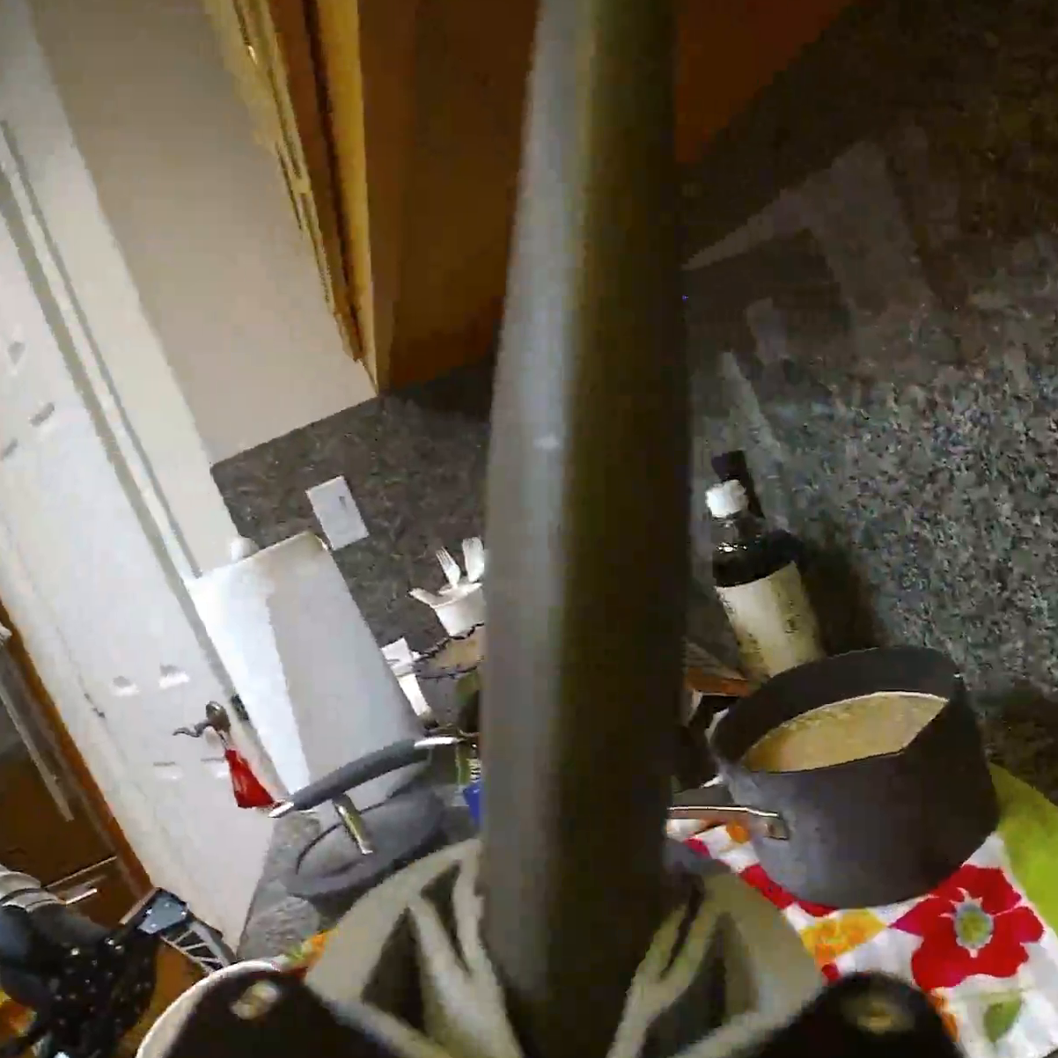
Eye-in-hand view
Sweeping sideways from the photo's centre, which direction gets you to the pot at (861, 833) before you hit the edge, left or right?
Right.
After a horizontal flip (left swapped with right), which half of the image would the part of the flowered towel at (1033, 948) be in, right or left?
Left.
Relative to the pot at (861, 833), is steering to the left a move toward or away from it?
Away from.
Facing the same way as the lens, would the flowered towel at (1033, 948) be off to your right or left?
Right.
